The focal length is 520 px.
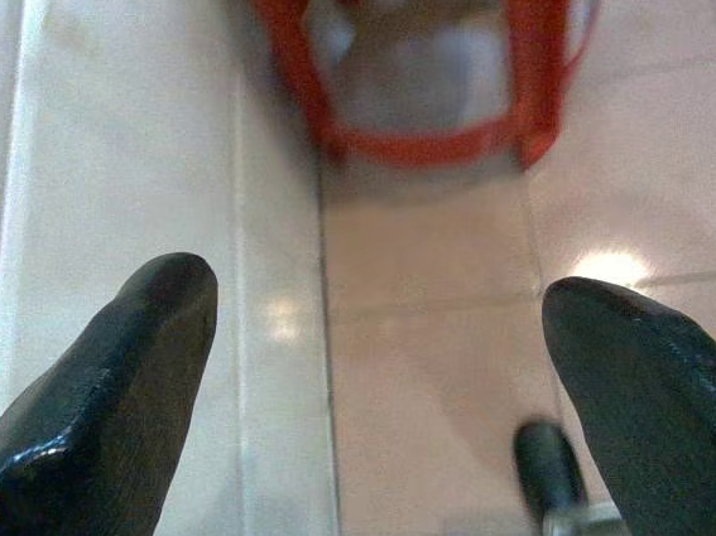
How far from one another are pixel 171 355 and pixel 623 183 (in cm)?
70.2

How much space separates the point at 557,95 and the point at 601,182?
0.450ft

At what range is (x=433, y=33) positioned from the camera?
829mm

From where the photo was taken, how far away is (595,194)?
26.24 inches

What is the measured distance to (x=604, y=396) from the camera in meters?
0.083

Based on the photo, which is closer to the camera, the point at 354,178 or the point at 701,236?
the point at 701,236

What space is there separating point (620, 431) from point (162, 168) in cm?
36.5

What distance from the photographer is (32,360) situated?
10.10 inches

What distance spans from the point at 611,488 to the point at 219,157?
1.441 feet

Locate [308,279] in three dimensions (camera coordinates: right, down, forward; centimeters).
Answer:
(-6.7, 1.6, 69.8)

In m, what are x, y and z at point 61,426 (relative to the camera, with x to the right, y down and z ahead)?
(-0.033, 0.018, 0.057)

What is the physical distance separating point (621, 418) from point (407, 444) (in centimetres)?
63.1

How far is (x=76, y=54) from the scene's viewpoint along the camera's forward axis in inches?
11.99

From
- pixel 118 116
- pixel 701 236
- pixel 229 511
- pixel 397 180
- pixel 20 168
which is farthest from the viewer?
pixel 397 180

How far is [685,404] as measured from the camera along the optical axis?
0.064 metres

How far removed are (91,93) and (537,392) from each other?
572mm

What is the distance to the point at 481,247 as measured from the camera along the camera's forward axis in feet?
2.276

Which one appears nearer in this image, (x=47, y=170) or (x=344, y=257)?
(x=47, y=170)

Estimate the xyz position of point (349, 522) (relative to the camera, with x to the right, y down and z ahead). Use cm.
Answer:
(-1.1, 33.4, 67.4)

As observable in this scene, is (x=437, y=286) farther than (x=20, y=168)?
Yes

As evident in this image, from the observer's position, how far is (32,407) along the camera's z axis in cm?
6.0

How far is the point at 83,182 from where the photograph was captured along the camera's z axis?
30.1 centimetres

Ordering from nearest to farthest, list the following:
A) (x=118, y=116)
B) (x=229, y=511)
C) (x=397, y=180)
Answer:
(x=118, y=116) < (x=229, y=511) < (x=397, y=180)
